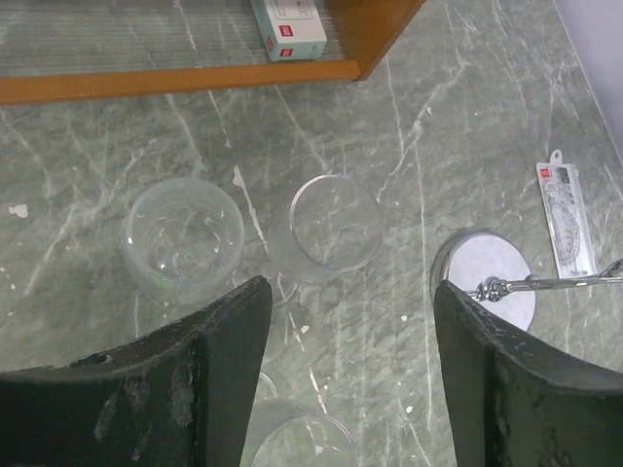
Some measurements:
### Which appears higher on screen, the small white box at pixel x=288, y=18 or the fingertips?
the small white box at pixel x=288, y=18

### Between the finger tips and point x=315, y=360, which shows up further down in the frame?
point x=315, y=360

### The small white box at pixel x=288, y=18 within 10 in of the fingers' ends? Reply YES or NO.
NO

